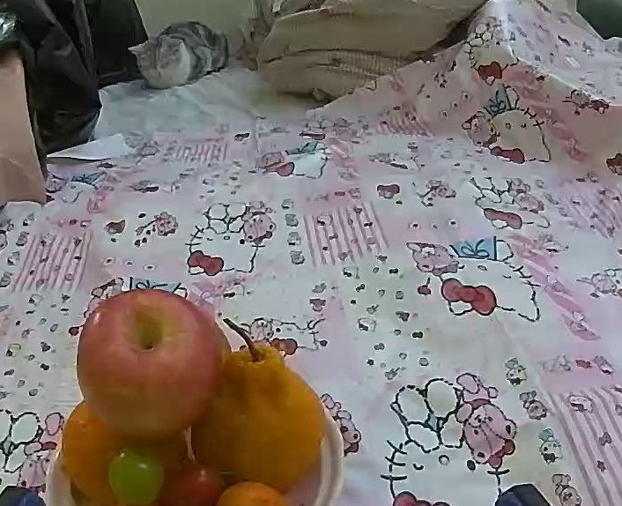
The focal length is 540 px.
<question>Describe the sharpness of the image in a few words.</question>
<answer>Slightly soft and grainy</answer>
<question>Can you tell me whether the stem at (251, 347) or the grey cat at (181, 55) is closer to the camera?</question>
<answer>The closer one is the stem.</answer>
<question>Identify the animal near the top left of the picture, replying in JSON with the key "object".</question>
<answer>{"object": "cat"}</answer>
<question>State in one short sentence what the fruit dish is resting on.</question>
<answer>The dish is on a pink and white cartoon-patterned cloth.</answer>
